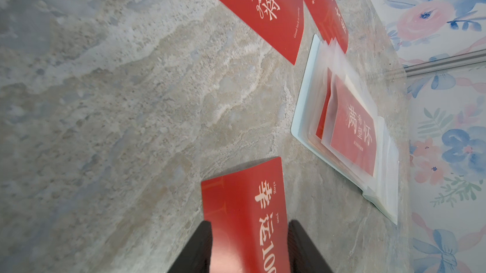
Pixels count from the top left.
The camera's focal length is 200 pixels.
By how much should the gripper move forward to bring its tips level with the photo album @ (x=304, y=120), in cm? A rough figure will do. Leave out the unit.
14
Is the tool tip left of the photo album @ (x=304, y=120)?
yep
